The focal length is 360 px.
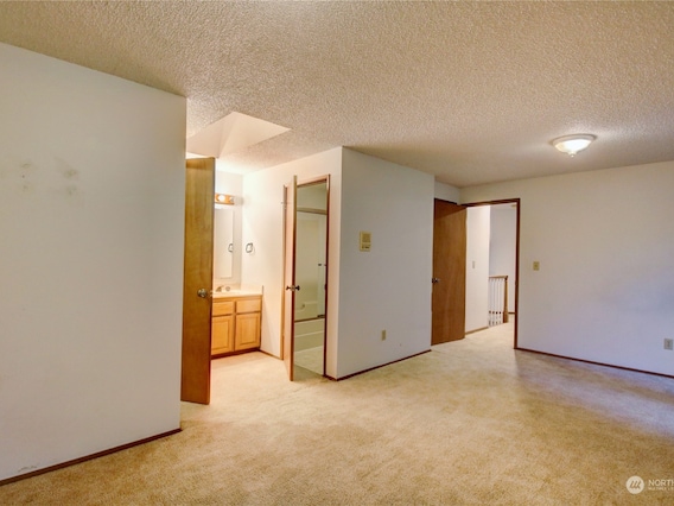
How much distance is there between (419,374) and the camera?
12.4ft

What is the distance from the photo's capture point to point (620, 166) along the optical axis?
4167mm

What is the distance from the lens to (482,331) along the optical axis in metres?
6.03

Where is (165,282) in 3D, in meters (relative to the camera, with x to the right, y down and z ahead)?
(-1.17, 0.20, 2.42)

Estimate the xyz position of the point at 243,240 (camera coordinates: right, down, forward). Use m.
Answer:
(-1.31, -0.18, 4.97)

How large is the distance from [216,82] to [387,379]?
3.01 meters

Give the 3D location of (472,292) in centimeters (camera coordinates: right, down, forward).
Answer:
(225, 66, 591)

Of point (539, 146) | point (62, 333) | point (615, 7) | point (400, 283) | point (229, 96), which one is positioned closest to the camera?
point (615, 7)

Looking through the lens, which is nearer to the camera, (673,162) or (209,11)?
(209,11)

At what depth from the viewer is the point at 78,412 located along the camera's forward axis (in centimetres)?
209

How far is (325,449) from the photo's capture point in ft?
7.50

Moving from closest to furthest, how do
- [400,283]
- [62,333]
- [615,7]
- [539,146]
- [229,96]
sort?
[615,7]
[62,333]
[229,96]
[539,146]
[400,283]

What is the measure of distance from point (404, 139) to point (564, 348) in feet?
11.3

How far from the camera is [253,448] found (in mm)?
2284

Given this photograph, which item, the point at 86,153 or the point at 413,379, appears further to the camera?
the point at 413,379

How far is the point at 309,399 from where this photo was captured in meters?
3.07

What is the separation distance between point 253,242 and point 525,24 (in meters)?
3.87

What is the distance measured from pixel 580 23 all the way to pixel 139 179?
2.56 meters

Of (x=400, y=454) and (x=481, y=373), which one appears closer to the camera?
(x=400, y=454)

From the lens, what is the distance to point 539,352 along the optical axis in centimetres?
474

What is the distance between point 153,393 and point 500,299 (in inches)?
264

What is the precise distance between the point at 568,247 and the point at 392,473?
12.7 ft

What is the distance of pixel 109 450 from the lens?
86.0 inches
